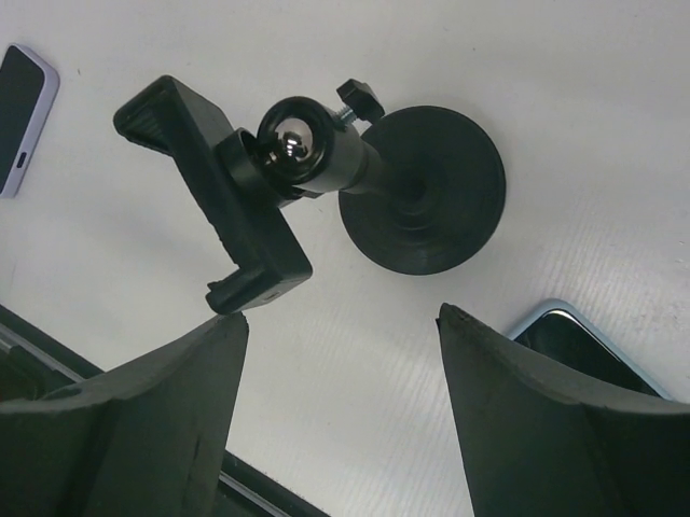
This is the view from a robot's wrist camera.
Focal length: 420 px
Q: What's the camera depth reading for the spot at pixel <640, 191>? Use centimetres. Reply in plain English.
A: The camera is 24.1 cm from the spot at pixel <640, 191>.
Q: the clamp at <210, 194> further than 6 cm from cam
Answer yes or no.
A: yes
Q: Give me the range from the camera to the spot at pixel <224, 50>. Use centimetres. Reply in plain English.
A: The camera is 34.1 cm from the spot at pixel <224, 50>.
Q: Tell me the distance from the viewpoint to the spot at pixel <274, 263>. Use centimetres. Reply in plain English.
A: I'd estimate 12.3 cm.
Q: Can you tell how far the spot at pixel <567, 50> is from the camera? Use centimetres. Reply in plain English.
A: Depth: 25.1 cm.
Q: From the camera, how far is the spot at pixel <455, 141>? Use centimetres. Reply in plain English.
A: Roughly 27.1 cm.
Q: From where this photo was taken, how far away is the spot at pixel <570, 64>? Use centimetres. Reply in plain English.
A: The camera is 25.0 cm from the spot at pixel <570, 64>.
Q: So how far is the clamp at <210, 194> from the spot at pixel <640, 191>? Use centimetres. Reply in plain English.
A: It comes to 24.2 cm.
